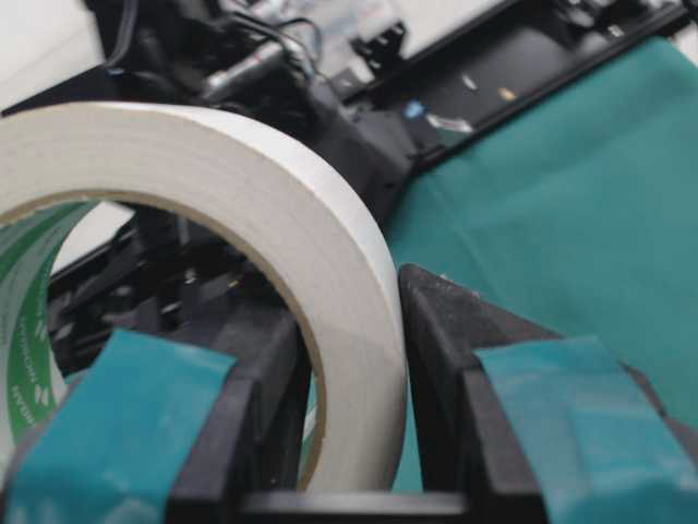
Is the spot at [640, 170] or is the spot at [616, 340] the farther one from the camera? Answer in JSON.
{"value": "spot at [640, 170]"}

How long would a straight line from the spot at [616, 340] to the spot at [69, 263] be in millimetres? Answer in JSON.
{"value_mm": 687}

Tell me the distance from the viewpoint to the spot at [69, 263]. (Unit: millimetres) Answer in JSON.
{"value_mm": 885}

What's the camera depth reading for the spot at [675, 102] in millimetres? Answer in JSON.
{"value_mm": 546}

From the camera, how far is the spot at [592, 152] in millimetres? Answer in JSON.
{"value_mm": 555}

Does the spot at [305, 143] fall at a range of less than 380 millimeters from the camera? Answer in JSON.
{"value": false}

